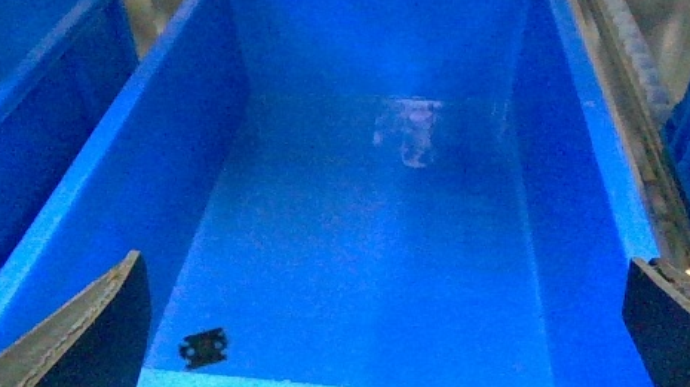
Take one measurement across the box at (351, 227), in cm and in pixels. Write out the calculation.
Real size ≈ 35.9 cm
Edge pixels: (36, 227), (650, 227)
Size in the image = 650 − 36 = 614 px
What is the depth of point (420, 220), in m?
0.575
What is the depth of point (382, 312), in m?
0.490
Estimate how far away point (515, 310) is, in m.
0.486
